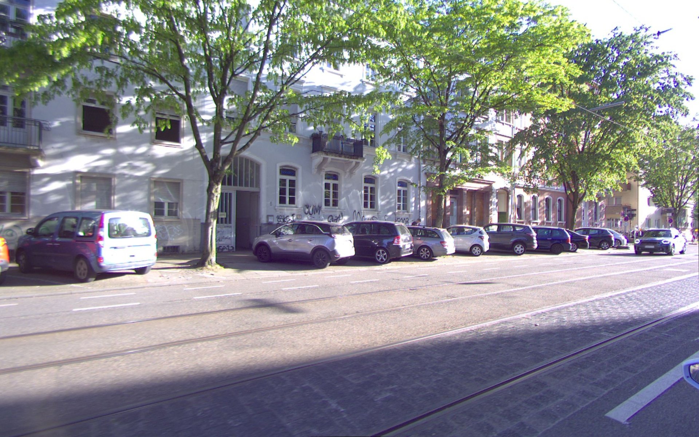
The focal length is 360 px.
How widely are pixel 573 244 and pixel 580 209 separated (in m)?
15.3

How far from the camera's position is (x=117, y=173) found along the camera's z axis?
46.6 feet

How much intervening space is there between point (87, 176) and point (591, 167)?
26.7 metres

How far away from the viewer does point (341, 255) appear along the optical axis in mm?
12788

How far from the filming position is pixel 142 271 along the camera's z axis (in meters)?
10.5

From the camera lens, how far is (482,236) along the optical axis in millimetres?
18442

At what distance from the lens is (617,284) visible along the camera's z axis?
912 cm

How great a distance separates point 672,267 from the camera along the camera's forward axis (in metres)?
13.0

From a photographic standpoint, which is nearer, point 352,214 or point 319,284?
point 319,284

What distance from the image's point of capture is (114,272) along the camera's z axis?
33.8ft

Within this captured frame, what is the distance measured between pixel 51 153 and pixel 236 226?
909 centimetres

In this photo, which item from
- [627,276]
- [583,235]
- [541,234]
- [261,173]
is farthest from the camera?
[583,235]

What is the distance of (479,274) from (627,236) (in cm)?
3295

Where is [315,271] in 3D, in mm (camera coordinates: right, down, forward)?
(-1190, 1596, 11739)

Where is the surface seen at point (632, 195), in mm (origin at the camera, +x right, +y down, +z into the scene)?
(35773, -3207, 45646)

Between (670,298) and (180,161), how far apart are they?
1670cm

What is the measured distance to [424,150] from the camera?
20957mm

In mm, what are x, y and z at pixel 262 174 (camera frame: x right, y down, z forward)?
(-4409, -2170, 17570)

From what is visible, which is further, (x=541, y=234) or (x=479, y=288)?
(x=541, y=234)

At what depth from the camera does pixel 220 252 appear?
1584 centimetres

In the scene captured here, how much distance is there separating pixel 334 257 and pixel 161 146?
8911 mm

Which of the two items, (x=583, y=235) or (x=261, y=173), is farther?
(x=583, y=235)

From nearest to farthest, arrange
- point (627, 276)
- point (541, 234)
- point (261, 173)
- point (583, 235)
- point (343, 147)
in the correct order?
point (627, 276), point (261, 173), point (343, 147), point (541, 234), point (583, 235)
